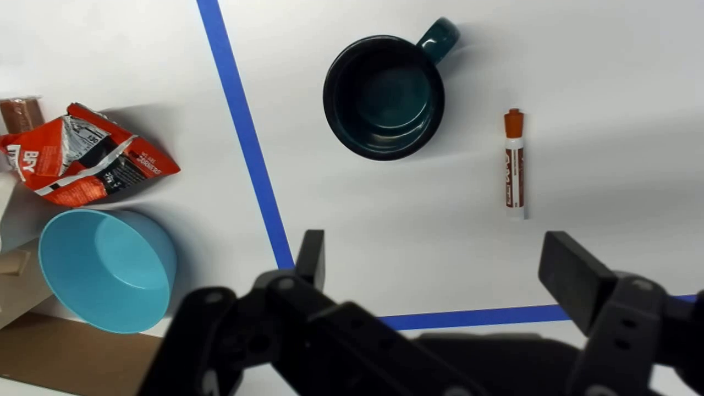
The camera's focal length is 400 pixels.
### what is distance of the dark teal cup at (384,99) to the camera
About 0.422 m.

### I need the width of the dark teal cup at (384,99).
About 0.100 m.

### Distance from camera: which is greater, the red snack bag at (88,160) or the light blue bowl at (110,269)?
The light blue bowl.

